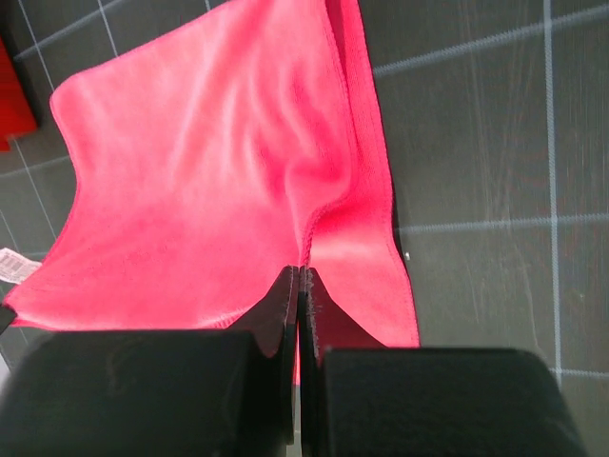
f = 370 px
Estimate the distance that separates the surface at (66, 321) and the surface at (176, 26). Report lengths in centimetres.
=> Approximately 24.3 cm
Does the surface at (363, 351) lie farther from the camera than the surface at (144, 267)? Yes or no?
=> No
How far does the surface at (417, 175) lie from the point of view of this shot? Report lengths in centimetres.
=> Approximately 24.9 cm
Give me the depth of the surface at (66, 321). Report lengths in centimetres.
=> Approximately 27.9 cm
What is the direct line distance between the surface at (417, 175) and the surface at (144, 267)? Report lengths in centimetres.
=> Approximately 23.3 cm
